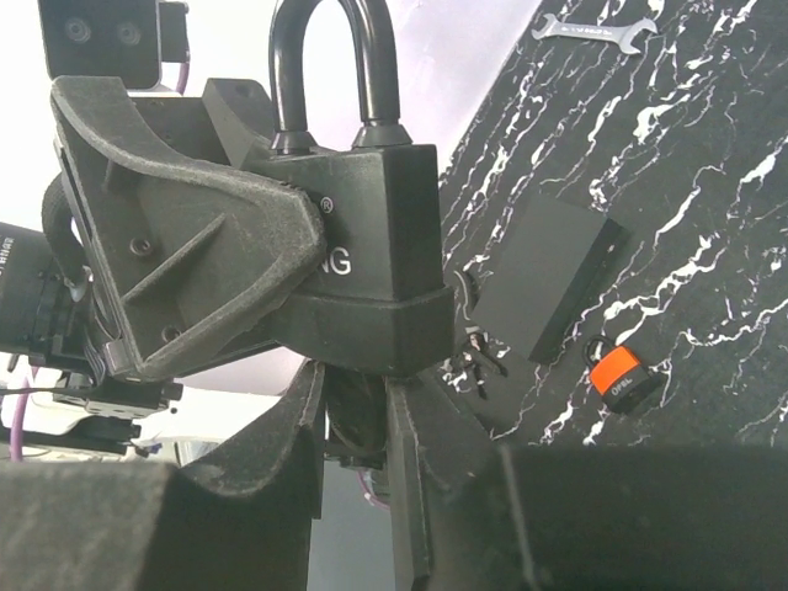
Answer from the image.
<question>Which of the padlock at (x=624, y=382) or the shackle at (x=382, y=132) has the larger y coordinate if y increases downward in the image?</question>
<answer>the padlock</answer>
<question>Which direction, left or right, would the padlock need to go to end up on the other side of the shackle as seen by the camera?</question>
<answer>left</answer>
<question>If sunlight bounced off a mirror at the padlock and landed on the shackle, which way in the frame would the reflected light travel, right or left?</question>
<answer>left</answer>
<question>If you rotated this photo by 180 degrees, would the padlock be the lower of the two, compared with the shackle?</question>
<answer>no</answer>
